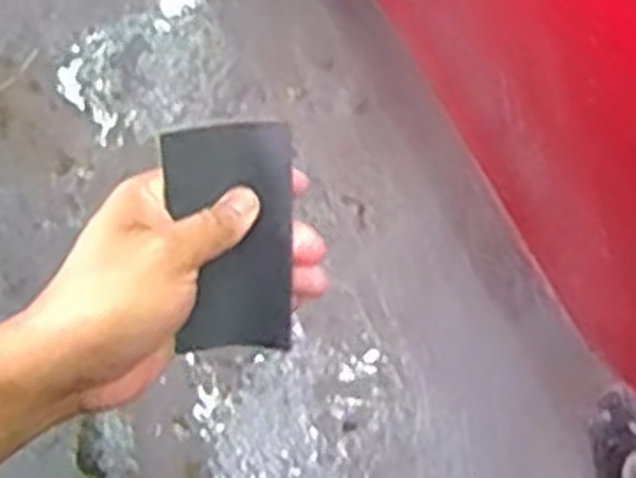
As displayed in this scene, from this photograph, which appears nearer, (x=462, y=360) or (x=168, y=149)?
(x=168, y=149)

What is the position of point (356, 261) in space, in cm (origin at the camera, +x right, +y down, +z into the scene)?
(6.2, 3.6, 157.4)

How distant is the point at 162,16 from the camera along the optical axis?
1694mm

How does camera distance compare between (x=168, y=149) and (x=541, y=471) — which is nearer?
(x=168, y=149)

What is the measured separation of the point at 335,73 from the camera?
164.7 centimetres

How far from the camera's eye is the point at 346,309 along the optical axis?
5.024 ft

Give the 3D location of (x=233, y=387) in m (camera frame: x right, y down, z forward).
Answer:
(-0.126, 0.221, 1.493)

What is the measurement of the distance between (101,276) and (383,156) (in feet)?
3.875

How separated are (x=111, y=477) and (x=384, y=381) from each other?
16.67 inches

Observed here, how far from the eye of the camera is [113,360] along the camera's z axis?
44.4 cm

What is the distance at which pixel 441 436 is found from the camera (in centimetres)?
146.4

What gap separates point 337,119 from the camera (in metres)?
1.637

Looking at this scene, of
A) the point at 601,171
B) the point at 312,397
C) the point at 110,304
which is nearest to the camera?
the point at 110,304

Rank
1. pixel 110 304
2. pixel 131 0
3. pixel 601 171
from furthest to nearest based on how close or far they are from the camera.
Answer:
pixel 131 0
pixel 601 171
pixel 110 304

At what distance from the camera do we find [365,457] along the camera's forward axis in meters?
1.463

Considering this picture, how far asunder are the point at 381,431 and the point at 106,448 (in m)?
0.405

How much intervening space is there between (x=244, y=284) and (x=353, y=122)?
1156 millimetres

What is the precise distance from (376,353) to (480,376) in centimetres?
16.0

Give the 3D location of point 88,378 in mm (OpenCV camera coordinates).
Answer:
(-102, 62, 447)

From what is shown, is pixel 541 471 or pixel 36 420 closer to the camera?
pixel 36 420

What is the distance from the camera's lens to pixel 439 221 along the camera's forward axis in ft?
5.121

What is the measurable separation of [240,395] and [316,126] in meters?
0.463

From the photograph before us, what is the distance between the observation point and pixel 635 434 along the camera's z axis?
1.139m
